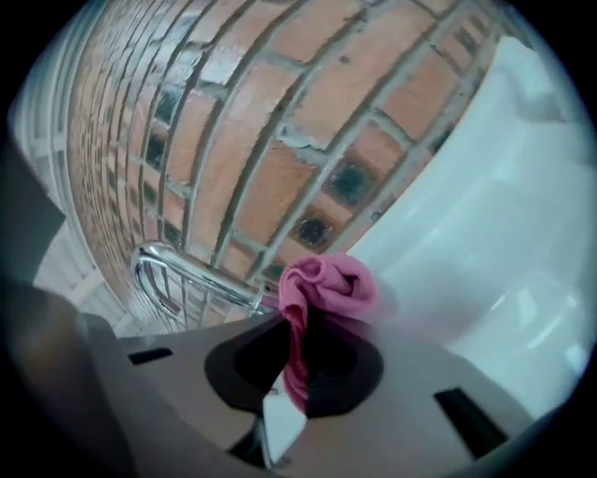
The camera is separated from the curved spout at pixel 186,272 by 108 millimeters.
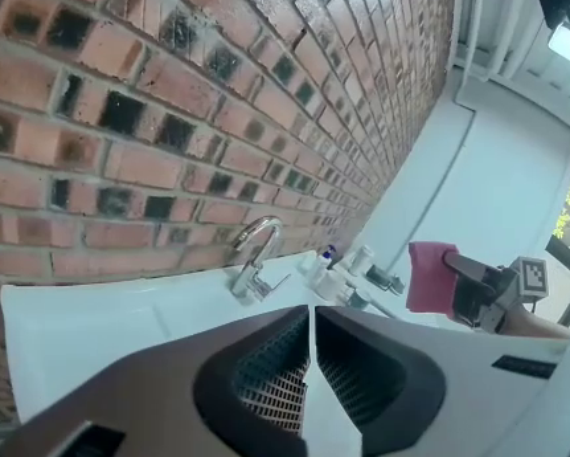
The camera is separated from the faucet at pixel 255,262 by 513 millimeters.
